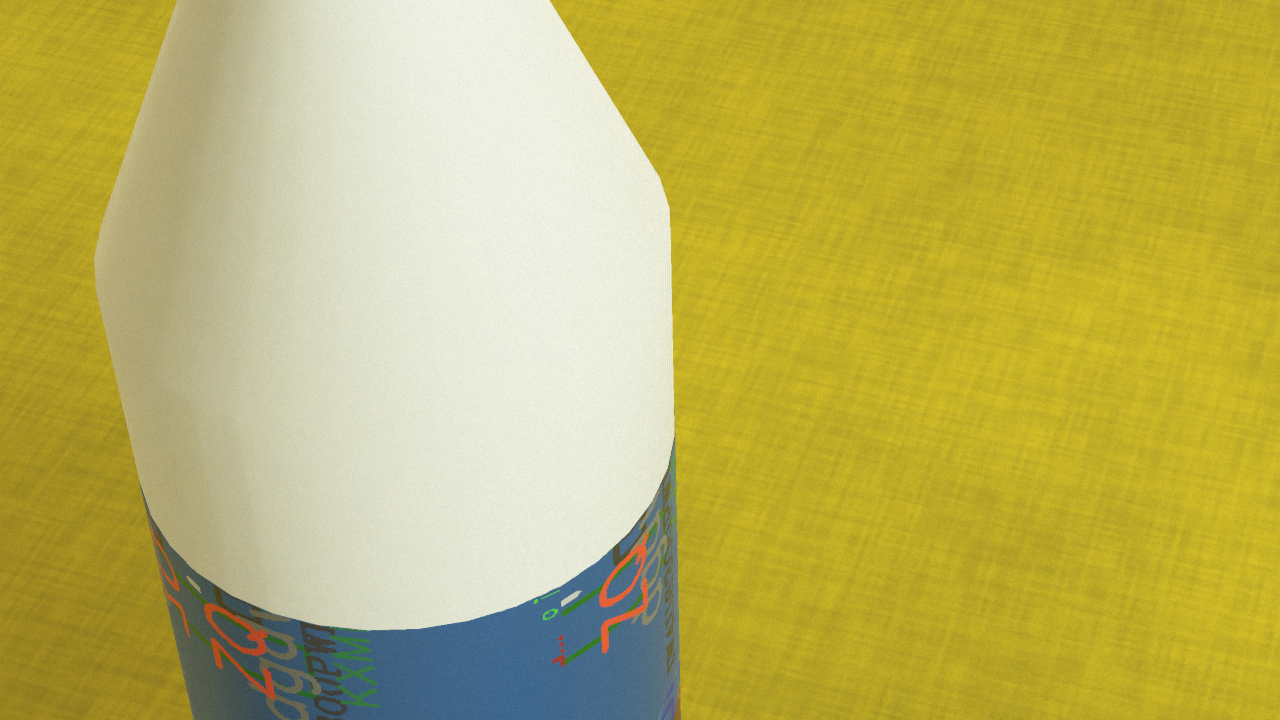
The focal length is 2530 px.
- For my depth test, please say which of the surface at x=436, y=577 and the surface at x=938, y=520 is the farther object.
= surface at x=938, y=520
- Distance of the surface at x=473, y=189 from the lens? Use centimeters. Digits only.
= 30.0
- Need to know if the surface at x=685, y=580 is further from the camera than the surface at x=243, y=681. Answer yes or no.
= yes
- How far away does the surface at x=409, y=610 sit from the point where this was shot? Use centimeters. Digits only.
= 32.9
